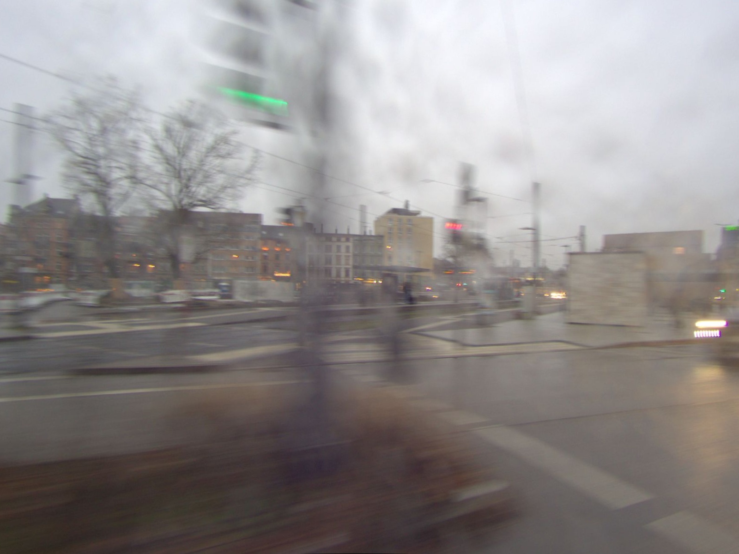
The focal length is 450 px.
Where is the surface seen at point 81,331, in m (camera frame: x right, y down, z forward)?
(-8.96, 1.64, 13.94)

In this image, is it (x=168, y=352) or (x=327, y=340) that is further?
(x=168, y=352)

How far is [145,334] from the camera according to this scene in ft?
52.2

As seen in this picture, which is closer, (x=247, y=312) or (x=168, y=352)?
(x=168, y=352)

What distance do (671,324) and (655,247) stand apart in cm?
3805

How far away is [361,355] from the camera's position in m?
9.89

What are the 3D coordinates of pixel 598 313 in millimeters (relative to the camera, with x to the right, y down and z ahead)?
(9276, 1408, 18683)

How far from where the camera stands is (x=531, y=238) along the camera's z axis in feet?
84.0

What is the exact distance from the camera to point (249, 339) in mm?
12687

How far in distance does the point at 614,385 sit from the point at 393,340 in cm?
1754

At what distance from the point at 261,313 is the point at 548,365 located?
14396 millimetres

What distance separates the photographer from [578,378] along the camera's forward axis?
18808 millimetres

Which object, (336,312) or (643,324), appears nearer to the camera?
(336,312)

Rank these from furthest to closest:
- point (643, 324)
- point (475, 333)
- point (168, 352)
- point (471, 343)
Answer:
point (643, 324)
point (475, 333)
point (471, 343)
point (168, 352)

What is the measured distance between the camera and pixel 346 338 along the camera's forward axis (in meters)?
2.96

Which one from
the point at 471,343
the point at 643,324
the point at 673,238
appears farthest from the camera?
the point at 673,238

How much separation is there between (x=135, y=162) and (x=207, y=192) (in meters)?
30.2

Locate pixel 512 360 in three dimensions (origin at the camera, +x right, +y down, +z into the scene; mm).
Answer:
(2924, 1642, 9386)

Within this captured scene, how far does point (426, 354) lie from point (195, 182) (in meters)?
46.5

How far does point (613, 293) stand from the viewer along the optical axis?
18.4 meters

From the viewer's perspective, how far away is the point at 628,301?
18.1m

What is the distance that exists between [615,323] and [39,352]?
19.0 meters

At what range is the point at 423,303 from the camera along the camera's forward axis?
35.2 metres
